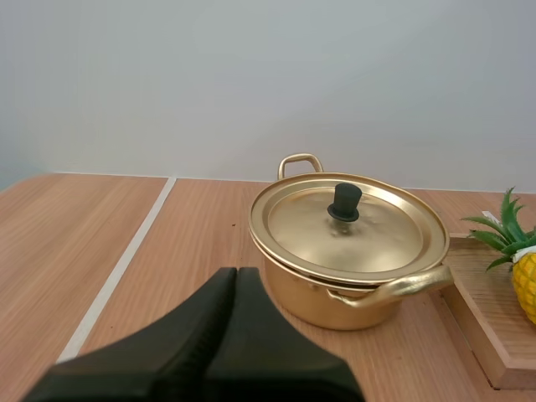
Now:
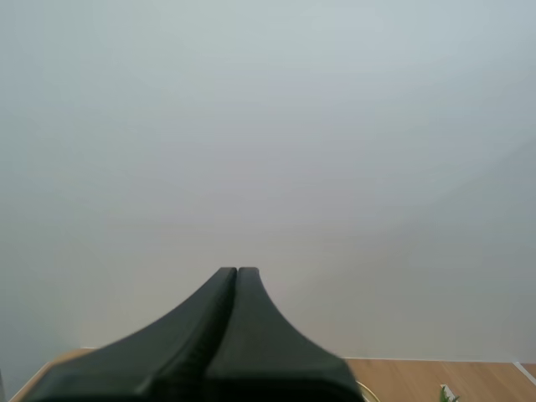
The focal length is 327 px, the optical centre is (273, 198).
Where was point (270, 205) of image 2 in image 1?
out of view
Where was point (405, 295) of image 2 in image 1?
[456, 106]
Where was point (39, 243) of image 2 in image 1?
out of view
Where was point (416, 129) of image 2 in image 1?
out of view
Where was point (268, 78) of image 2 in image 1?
out of view
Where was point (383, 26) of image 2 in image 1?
out of view
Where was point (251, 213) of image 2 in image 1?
out of view
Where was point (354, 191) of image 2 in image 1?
out of view
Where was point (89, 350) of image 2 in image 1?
[65, 174]
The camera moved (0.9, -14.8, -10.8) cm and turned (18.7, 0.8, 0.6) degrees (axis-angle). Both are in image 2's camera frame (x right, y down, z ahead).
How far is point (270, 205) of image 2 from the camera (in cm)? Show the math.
Match in image 1: out of view, so can't triangulate
Depth by eye ≈ 52.4 cm
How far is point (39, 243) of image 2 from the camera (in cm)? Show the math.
Match in image 1: out of view, so can't triangulate
Depth by eye ≈ 53.6 cm
